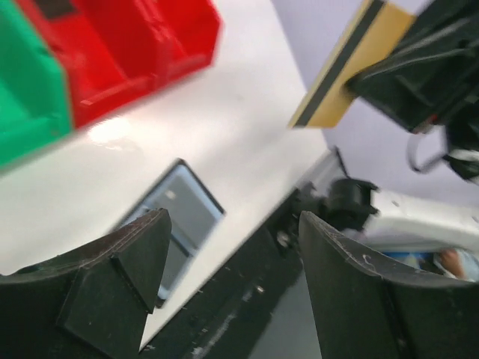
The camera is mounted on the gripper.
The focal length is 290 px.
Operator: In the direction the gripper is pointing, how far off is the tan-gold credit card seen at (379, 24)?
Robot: Approx. 3.6 inches.
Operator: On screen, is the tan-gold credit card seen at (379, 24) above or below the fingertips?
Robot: The tan-gold credit card seen at (379, 24) appears above the fingertips in the picture.
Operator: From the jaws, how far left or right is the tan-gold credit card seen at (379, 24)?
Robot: About 3.2 inches right.
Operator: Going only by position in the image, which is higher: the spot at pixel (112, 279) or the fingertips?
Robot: In the image, the fingertips appear higher than the spot at pixel (112, 279).
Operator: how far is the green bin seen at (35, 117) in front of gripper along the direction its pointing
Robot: Approximately 4.2 inches.
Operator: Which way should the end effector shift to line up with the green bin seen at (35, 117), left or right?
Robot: From what I can see, left.
